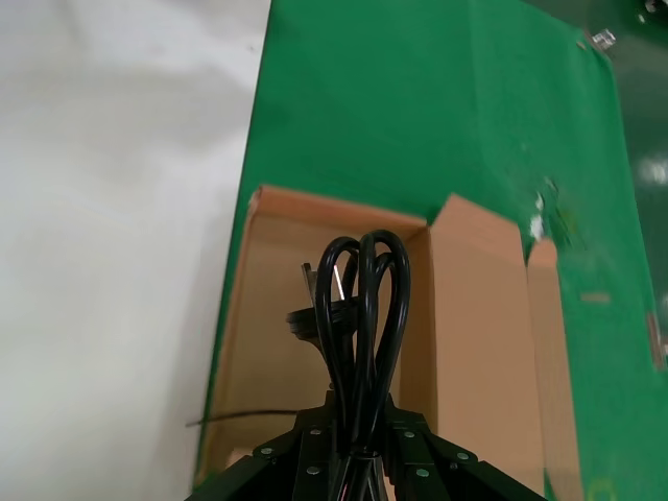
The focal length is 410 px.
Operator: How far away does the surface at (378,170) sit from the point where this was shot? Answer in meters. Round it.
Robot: 0.48 meters.
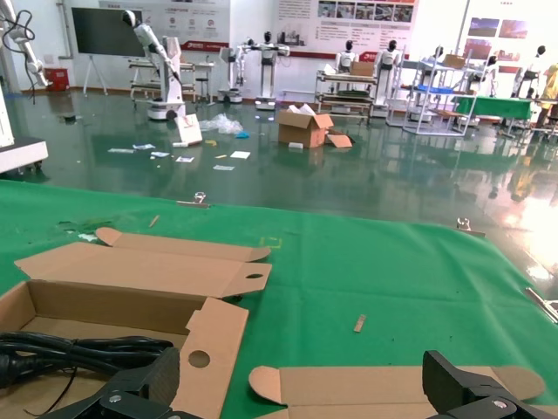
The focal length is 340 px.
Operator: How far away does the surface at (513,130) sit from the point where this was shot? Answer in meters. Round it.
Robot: 5.23 meters.
